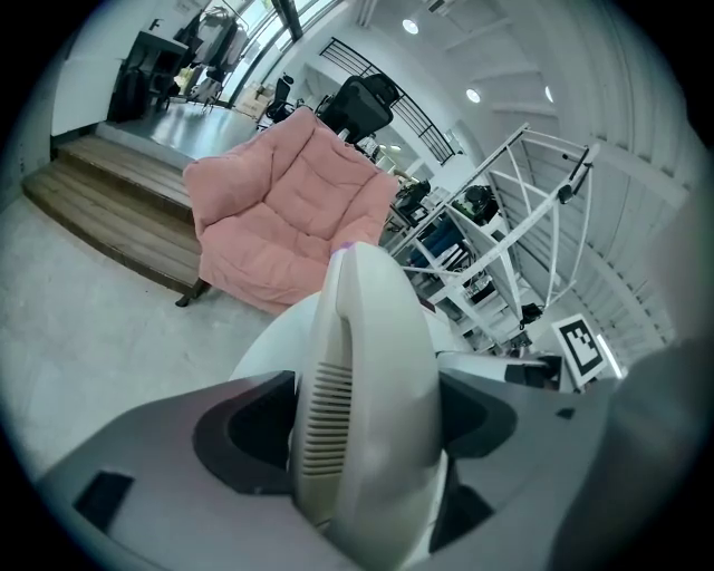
### Give the 3D distance separating the pink armchair located at (x=286, y=213) and the point at (x=271, y=288). Roughly is fine. (Use not visible if it's out of view.)
389 millimeters

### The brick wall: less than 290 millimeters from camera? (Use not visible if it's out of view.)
not visible

